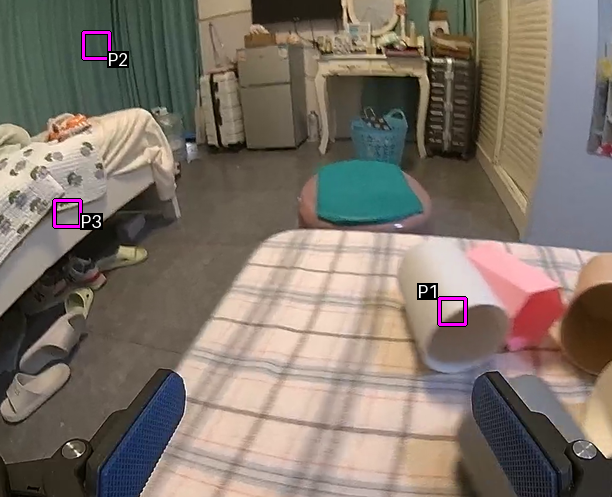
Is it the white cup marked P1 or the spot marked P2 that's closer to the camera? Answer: white cup marked P1
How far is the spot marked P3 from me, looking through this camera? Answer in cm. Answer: 105.9
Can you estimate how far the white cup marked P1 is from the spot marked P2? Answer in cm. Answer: 377.7
